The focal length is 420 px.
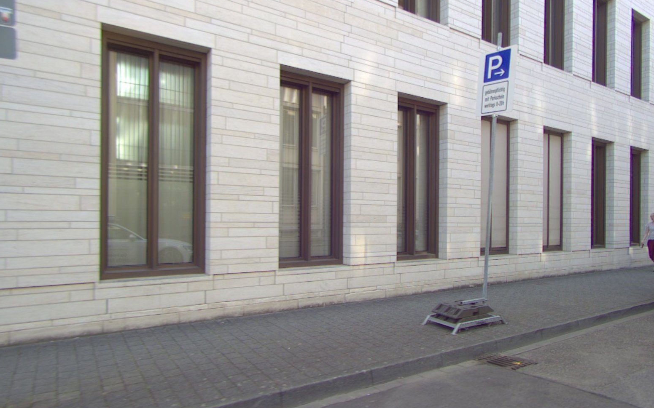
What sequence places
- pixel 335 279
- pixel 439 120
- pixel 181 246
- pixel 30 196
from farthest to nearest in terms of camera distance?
1. pixel 439 120
2. pixel 335 279
3. pixel 181 246
4. pixel 30 196

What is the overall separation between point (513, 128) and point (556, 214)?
3031mm

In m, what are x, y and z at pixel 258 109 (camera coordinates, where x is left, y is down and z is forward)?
(1.00, -1.33, 6.12)

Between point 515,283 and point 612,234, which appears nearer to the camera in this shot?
point 515,283

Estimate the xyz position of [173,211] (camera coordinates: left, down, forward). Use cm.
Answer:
(221, 10, 597)

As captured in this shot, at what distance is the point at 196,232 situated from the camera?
5852mm

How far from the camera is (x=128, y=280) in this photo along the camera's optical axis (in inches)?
202

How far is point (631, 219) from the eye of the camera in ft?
45.5

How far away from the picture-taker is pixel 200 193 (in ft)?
19.2

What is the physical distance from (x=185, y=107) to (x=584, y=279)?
9165 millimetres

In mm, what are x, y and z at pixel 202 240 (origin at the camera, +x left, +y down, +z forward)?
(1742, 497, 5781)

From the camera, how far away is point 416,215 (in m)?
8.89

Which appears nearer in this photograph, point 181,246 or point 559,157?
point 181,246

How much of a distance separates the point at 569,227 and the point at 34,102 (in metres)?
11.8

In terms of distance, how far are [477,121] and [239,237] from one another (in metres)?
6.13

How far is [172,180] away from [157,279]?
1.46m

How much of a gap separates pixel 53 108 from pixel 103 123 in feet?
2.02

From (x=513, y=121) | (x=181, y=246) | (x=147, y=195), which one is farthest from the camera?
(x=513, y=121)

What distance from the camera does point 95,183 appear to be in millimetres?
5011

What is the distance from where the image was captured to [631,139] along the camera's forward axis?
13.1 metres

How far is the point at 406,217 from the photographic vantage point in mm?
8272

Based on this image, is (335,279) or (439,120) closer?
(335,279)

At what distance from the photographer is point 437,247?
27.7 feet
